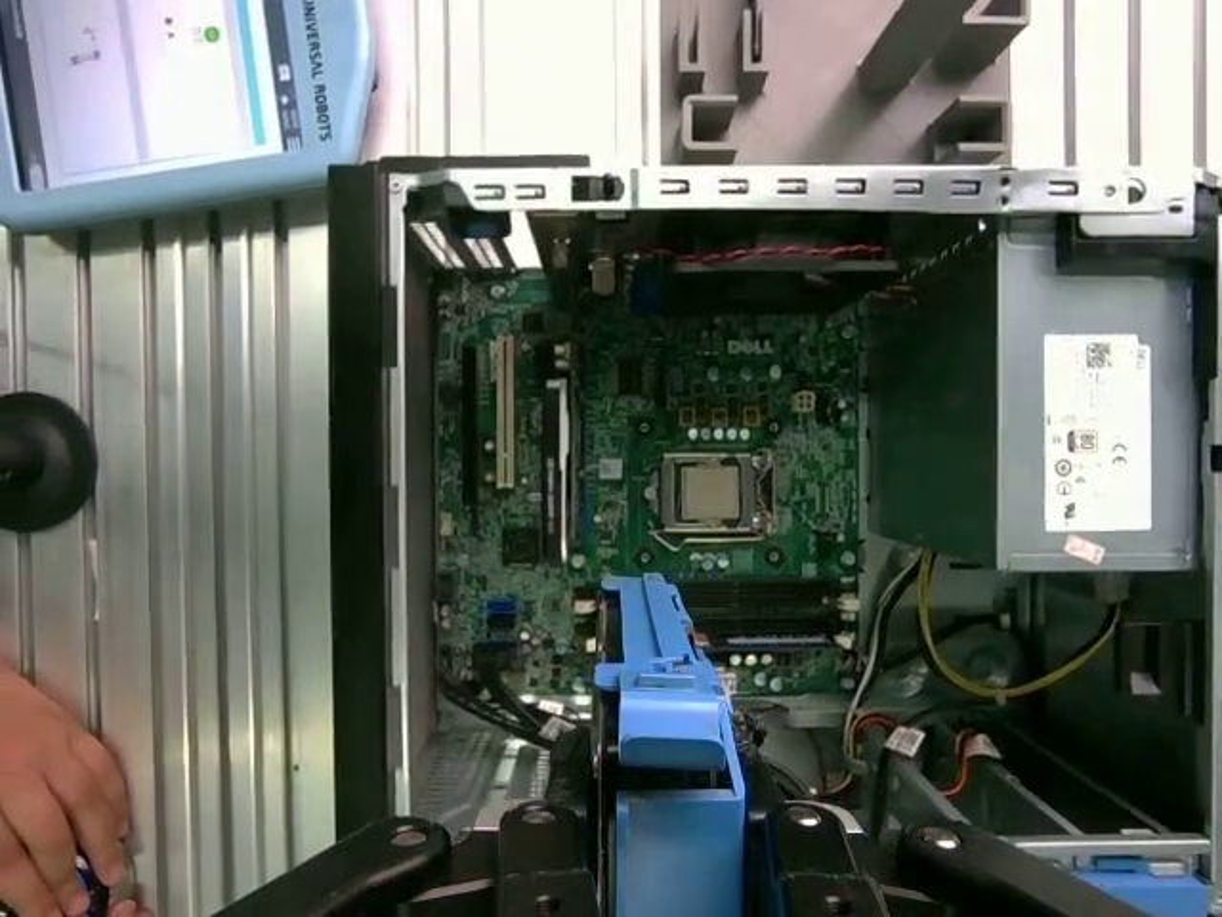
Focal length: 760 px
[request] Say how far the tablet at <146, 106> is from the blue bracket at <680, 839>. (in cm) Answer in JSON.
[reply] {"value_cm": 48.2}
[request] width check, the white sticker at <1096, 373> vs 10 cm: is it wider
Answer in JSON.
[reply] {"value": false}
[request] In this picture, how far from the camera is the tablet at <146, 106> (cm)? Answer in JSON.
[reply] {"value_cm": 42.0}
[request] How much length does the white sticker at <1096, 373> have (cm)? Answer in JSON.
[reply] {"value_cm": 7.7}
